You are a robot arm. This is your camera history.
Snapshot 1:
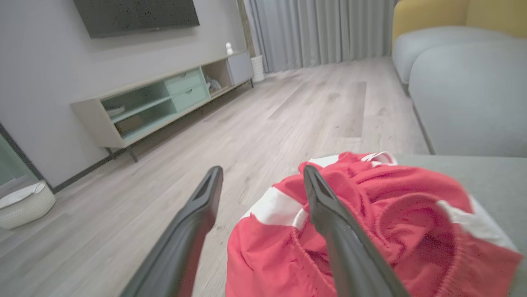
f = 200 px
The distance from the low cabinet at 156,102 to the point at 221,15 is 6.0 ft.
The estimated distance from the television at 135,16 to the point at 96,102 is 3.1 ft.
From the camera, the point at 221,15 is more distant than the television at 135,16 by 3.4 ft.
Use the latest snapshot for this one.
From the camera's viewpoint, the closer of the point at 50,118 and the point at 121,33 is the point at 50,118.
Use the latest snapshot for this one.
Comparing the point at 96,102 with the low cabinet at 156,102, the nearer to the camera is the point at 96,102.
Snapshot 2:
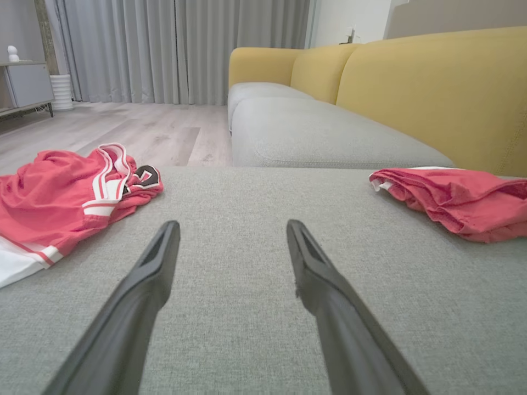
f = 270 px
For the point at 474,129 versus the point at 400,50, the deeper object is the point at 400,50.
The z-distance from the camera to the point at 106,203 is 0.9 ft.
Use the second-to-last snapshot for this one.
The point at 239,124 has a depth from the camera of 5.7 ft.
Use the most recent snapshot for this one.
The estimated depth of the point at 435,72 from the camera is 3.0 ft.
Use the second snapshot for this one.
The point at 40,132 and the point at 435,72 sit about 8.4 ft from each other.
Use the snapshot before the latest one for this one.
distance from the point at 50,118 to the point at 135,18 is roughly 3.5 ft
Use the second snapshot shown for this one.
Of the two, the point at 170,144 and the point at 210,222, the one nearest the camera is the point at 210,222.
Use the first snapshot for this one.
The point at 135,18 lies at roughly 5.5 ft from the camera.
